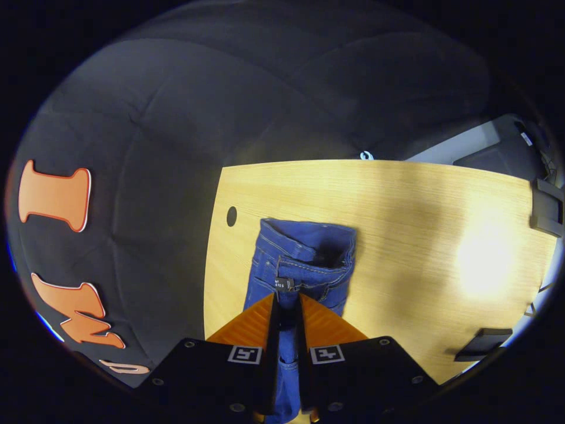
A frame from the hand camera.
Okay, the table at (405, 224) versus the spot at pixel (258, 203): which one's closer to the camera? table at (405, 224)
Along the viewing direction, how far away is the spot at pixel (348, 348) in centimetres? A rough figure will do. Number only. 6
Distance of the spot at pixel (290, 126) from the lens in centimetres? A rough figure will do. Number only. 57
Check if the spot at pixel (173, 162) is closer to camera than the spot at pixel (278, 132). (yes/no) Yes.
